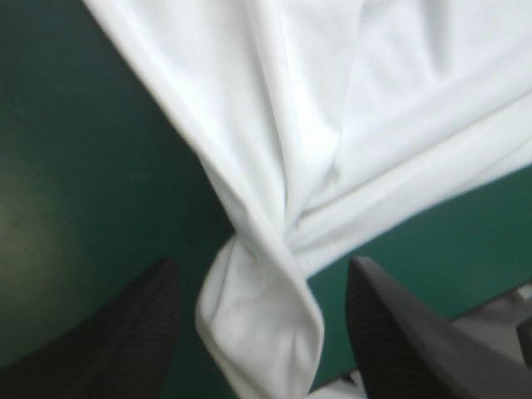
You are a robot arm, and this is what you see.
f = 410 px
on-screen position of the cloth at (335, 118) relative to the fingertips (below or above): above
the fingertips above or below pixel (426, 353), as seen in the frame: above
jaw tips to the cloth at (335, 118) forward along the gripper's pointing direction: 8 cm
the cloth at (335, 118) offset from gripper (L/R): 3 cm right
